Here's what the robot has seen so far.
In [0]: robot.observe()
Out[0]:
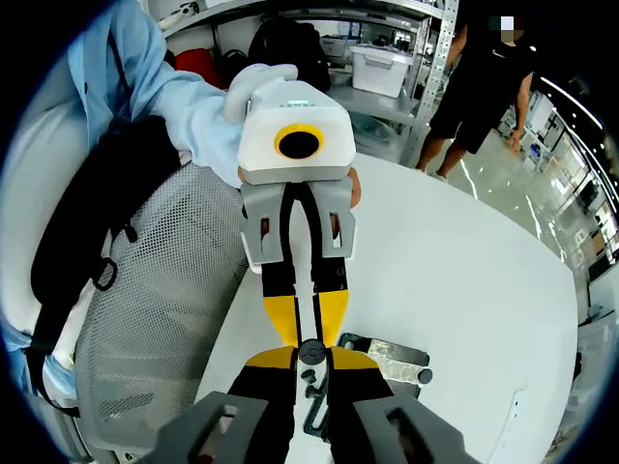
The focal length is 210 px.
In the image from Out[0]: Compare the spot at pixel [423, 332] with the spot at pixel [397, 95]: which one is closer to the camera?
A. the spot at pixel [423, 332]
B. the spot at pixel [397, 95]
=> A. the spot at pixel [423, 332]
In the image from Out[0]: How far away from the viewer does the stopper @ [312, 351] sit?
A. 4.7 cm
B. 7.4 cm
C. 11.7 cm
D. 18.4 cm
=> C. 11.7 cm
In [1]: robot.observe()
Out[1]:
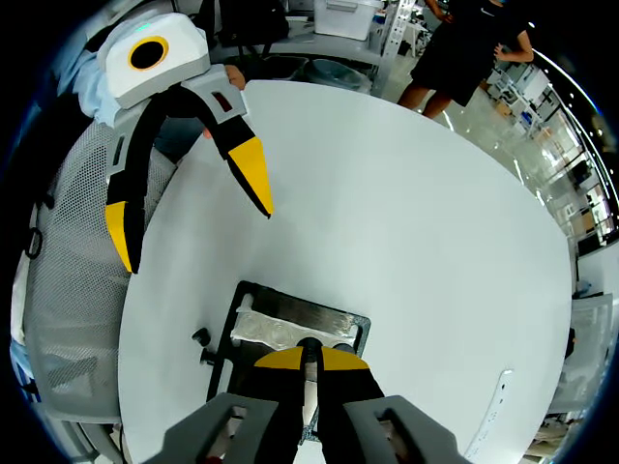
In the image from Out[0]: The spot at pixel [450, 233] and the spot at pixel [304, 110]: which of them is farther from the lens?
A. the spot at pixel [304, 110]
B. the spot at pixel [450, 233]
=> B. the spot at pixel [450, 233]
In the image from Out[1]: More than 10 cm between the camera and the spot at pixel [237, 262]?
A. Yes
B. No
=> A. Yes
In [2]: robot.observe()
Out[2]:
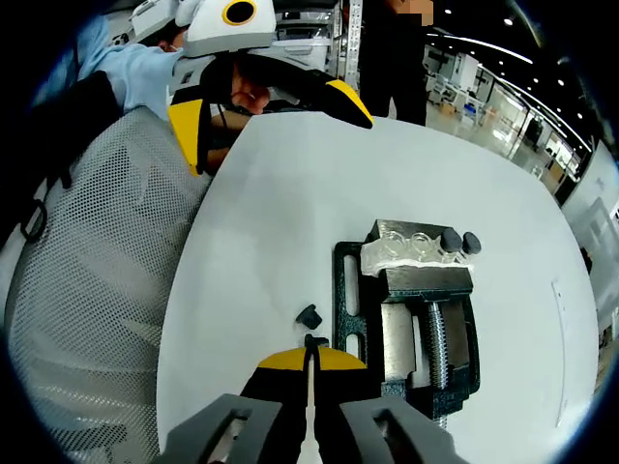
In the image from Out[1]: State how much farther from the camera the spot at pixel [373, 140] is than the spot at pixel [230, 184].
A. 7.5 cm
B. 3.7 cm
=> B. 3.7 cm
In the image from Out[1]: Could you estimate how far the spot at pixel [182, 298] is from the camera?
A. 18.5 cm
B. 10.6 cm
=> A. 18.5 cm
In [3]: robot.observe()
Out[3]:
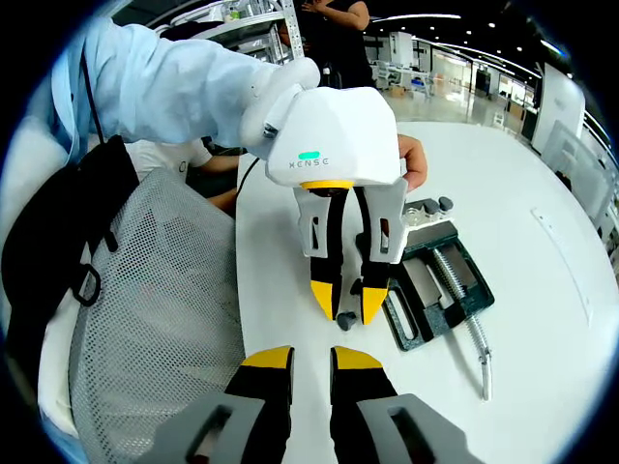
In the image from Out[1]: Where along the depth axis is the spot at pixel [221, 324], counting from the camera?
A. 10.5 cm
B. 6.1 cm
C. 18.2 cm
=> C. 18.2 cm
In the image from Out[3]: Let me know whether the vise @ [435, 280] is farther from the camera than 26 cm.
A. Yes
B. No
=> B. No
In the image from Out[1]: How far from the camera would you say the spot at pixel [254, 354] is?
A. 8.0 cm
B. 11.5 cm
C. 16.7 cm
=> C. 16.7 cm
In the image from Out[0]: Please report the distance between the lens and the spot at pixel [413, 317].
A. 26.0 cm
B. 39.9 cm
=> A. 26.0 cm
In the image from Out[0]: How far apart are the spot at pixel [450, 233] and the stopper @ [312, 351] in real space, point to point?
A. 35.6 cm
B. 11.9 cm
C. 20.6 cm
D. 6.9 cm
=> A. 35.6 cm
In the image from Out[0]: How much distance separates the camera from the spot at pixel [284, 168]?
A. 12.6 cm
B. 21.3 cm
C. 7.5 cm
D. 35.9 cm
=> A. 12.6 cm
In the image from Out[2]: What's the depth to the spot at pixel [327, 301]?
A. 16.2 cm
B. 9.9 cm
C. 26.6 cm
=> A. 16.2 cm
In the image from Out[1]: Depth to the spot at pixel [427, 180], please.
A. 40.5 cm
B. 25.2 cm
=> B. 25.2 cm
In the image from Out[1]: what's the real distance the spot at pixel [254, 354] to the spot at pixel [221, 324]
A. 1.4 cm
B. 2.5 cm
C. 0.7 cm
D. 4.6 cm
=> D. 4.6 cm
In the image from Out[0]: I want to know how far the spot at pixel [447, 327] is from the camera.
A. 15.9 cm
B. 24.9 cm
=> B. 24.9 cm
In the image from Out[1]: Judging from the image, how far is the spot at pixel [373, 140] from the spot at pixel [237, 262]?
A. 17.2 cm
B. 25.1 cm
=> B. 25.1 cm
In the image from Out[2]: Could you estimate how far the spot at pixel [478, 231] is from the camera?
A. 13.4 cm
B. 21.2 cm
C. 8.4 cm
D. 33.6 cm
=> B. 21.2 cm
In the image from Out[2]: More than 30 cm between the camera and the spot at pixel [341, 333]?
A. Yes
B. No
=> B. No
